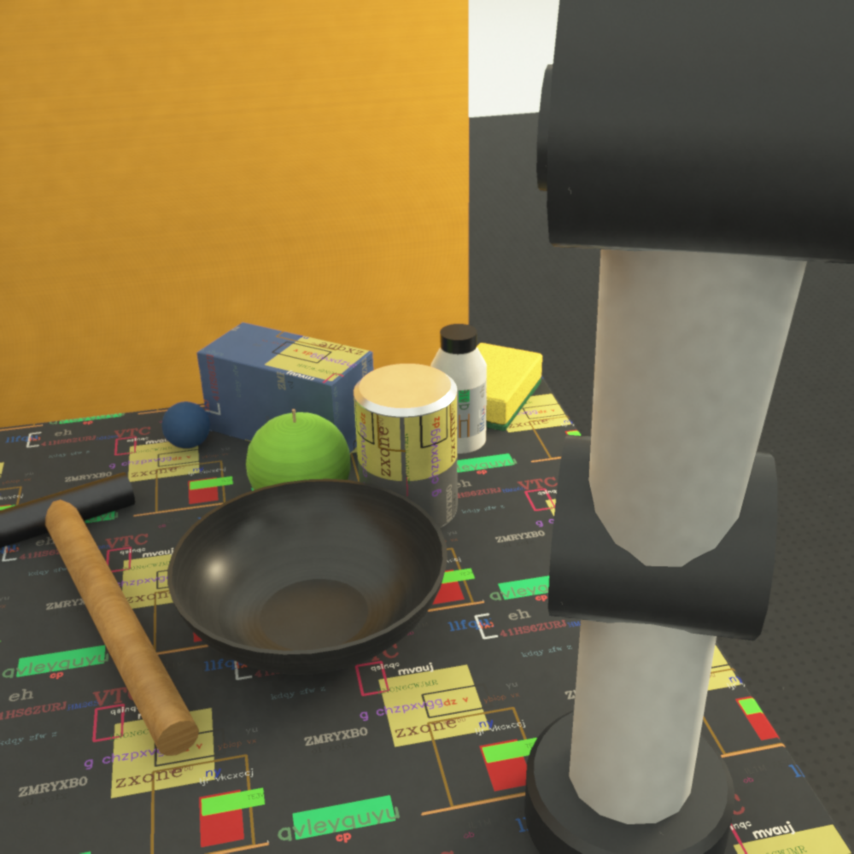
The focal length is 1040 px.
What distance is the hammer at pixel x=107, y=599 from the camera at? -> 68.0 centimeters
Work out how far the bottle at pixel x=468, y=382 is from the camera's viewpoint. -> 83.6 centimeters
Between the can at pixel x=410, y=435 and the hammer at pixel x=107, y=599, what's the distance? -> 22.8 centimeters
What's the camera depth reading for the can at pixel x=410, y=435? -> 72.3 centimeters
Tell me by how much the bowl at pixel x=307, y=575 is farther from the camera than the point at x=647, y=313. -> 41.6 centimeters
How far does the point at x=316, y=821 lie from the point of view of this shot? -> 55.9 centimeters
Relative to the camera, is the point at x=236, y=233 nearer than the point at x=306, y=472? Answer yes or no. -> No
